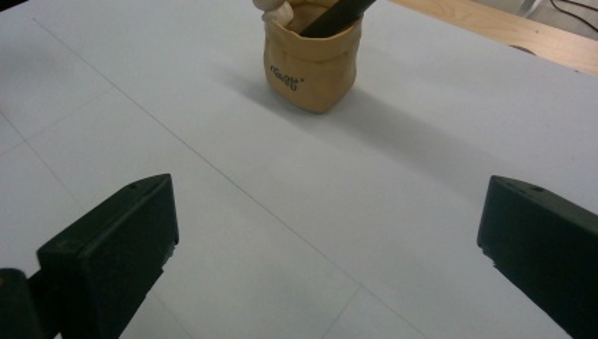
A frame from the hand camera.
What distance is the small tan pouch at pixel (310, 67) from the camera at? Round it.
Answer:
Looks like 9 inches.
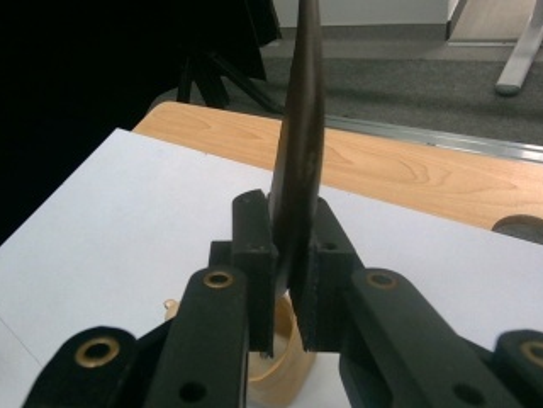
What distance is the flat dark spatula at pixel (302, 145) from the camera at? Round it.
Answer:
Looks like 3 inches.
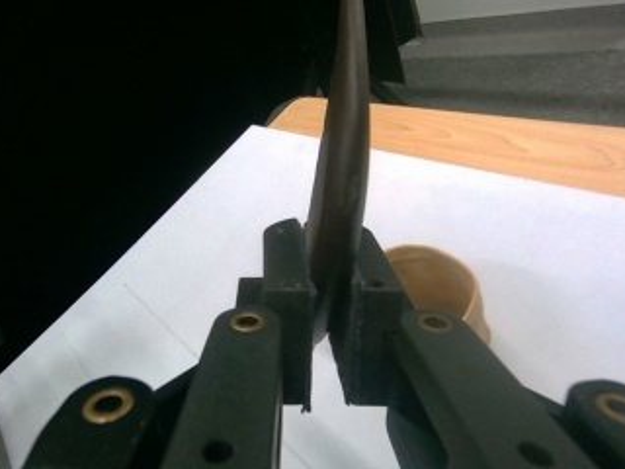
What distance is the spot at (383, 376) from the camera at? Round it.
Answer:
Looks like 3 inches.
